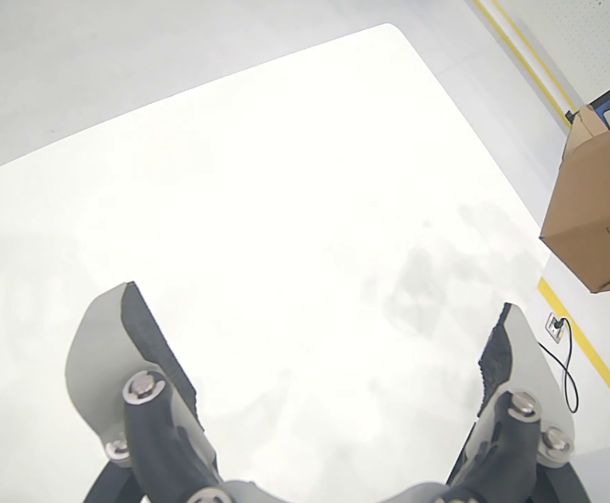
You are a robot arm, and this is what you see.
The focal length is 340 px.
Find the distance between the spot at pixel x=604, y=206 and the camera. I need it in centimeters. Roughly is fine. It's roughly 21 centimeters from the lens.
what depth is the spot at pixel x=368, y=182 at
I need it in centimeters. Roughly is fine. 52 centimeters.
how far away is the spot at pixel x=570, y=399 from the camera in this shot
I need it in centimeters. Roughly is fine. The camera is 143 centimeters from the spot at pixel x=570, y=399.
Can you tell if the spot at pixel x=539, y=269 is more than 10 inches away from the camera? yes
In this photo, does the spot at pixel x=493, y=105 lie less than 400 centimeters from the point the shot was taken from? yes
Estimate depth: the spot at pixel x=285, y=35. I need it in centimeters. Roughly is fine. The camera is 150 centimeters from the spot at pixel x=285, y=35.
